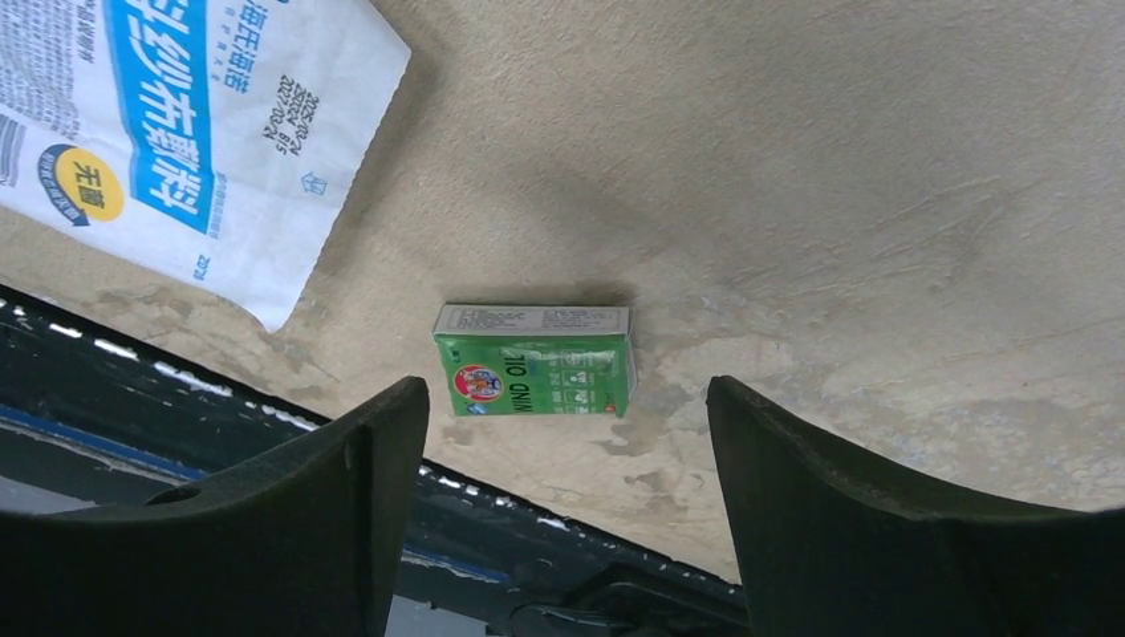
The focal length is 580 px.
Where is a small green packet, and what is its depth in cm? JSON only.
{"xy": [532, 358], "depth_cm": 16.4}
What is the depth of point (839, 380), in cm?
19.4
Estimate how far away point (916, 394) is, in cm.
19.8
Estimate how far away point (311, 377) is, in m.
0.202
